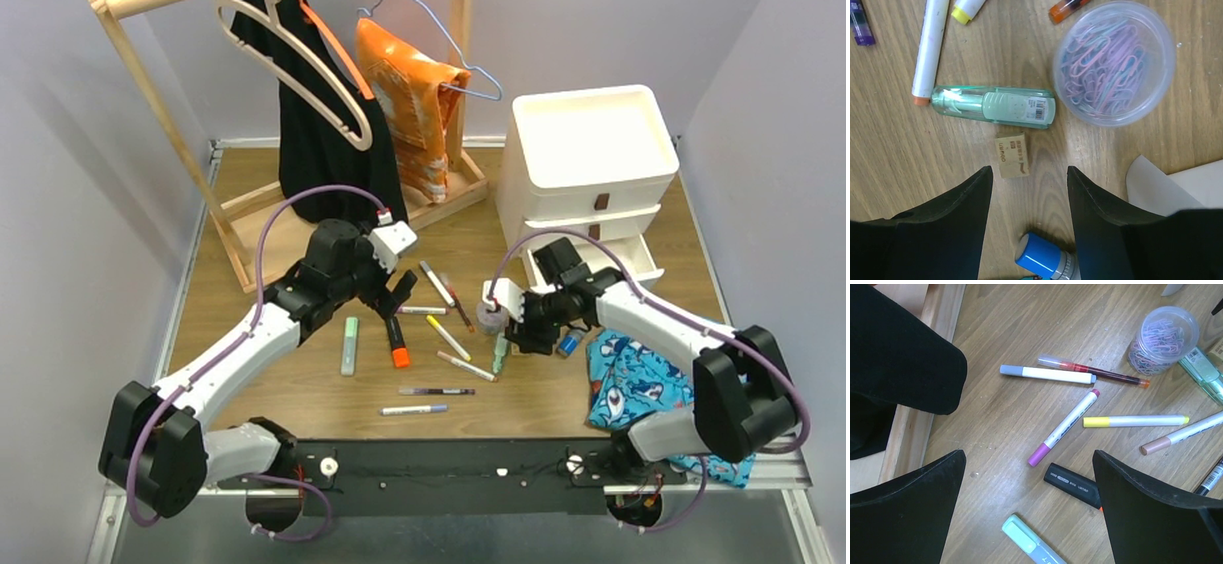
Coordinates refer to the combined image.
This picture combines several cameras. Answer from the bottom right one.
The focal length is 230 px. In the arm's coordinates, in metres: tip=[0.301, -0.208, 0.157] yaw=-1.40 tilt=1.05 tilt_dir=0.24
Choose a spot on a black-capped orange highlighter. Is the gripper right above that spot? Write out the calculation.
Black-capped orange highlighter: at (1074, 484)
Where the gripper would land: (1045, 460)
Offset right in the image ≈ 0.034 m
Offset up in the image ≈ -0.027 m
Image right, in the arm's axes = (cos(yaw), sin(yaw)) = (cos(-1.40), sin(-1.40)) = (0.170, -0.985)
Image up, in the arm's axes = (-sin(yaw), cos(yaw)) = (0.985, 0.170)
Move = offset right × image right + offset up × image up = 0.034 × (0.170, -0.985) + (-0.027) × (0.985, 0.170) = (-0.021, -0.038) m
Goal = tip + move = (0.301, -0.208) + (-0.021, -0.038) = (0.280, -0.246) m
Distance to move = √((-0.021)² + (-0.038)²) = 0.043 m
Lined up (within 0.02 m)? 0.043 ≥ 0.02, so no
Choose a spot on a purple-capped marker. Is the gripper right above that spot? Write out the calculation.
Purple-capped marker: at (1064, 427)
Where the gripper would land: (1045, 460)
Offset right in the image ≈ 0.023 m
Offset up in the image ≈ 0.040 m
Image right, in the arm's axes = (cos(yaw), sin(yaw)) = (cos(-1.40), sin(-1.40)) = (0.170, -0.985)
Image up, in the arm's axes = (-sin(yaw), cos(yaw)) = (0.985, 0.170)
Move = offset right × image right + offset up × image up = 0.023 × (0.170, -0.985) + 0.040 × (0.985, 0.170) = (0.043, -0.016) m
Goal = tip + move = (0.301, -0.208) + (0.043, -0.016) = (0.344, -0.224) m
Distance to move = √(0.043² + (-0.016)²) = 0.046 m
Lined up (within 0.02 m)? 0.046 ≥ 0.02, so no
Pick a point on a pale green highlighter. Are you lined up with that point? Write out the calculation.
Pale green highlighter: at (1030, 543)
Where the gripper would land: (1045, 460)
Offset right in the image ≈ -0.017 m
Offset up in the image ≈ -0.093 m
Image right, in the arm's axes = (cos(yaw), sin(yaw)) = (cos(-1.40), sin(-1.40)) = (0.170, -0.985)
Image up, in the arm's axes = (-sin(yaw), cos(yaw)) = (0.985, 0.170)
Move = offset right × image right + offset up × image up = -0.017 × (0.170, -0.985) + (-0.093) × (0.985, 0.170) = (-0.094, 0.001) m
Goal = tip + move = (0.301, -0.208) + (-0.094, 0.001) = (0.207, -0.207) m
Distance to move = √((-0.094)² + 0.001²) = 0.094 m
Lined up (within 0.02 m)? 0.094 ≥ 0.02, so no
